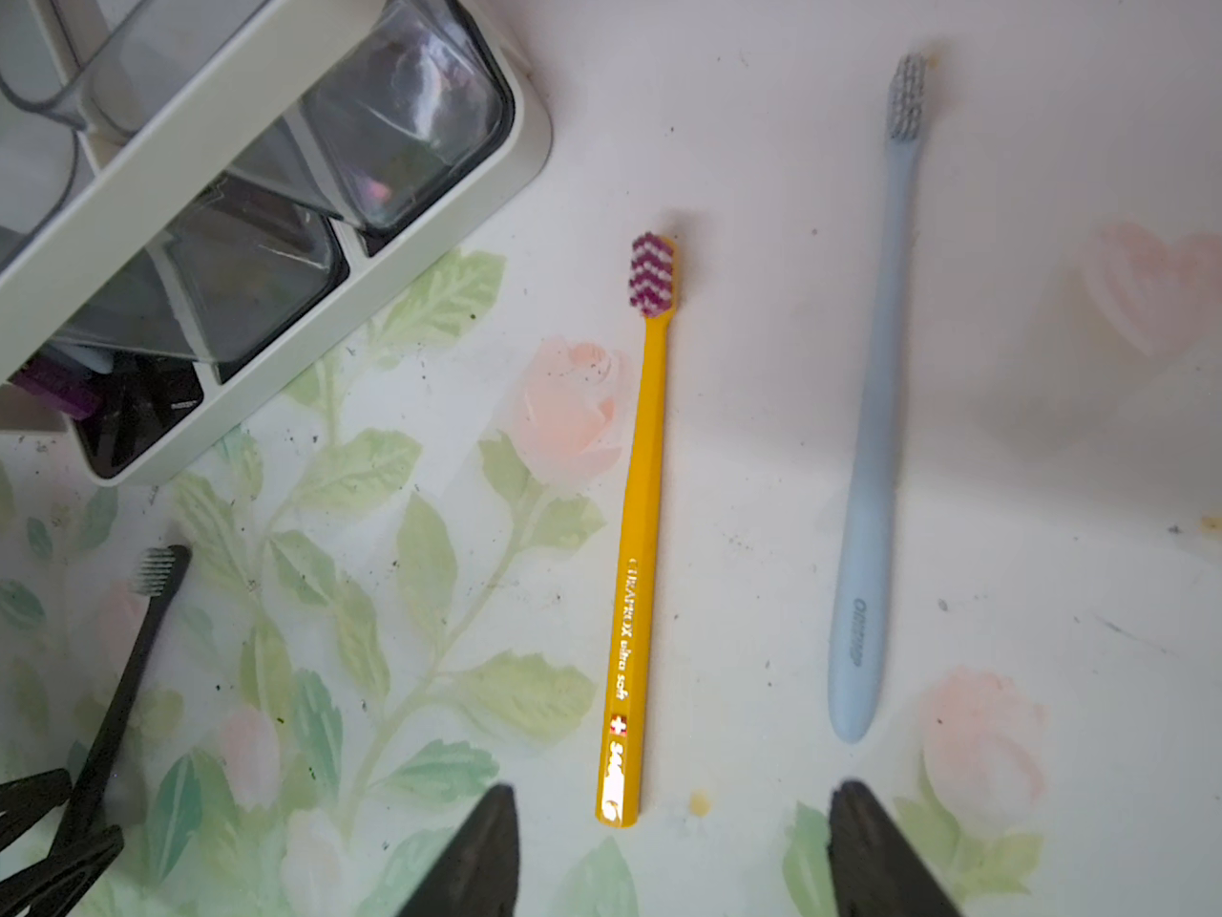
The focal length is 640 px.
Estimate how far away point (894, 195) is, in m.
0.193
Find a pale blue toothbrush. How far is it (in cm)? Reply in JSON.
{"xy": [870, 481], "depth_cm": 19.3}
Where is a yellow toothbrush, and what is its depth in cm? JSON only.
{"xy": [636, 529], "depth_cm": 20.9}
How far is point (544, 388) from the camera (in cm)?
22.6
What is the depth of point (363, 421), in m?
0.247
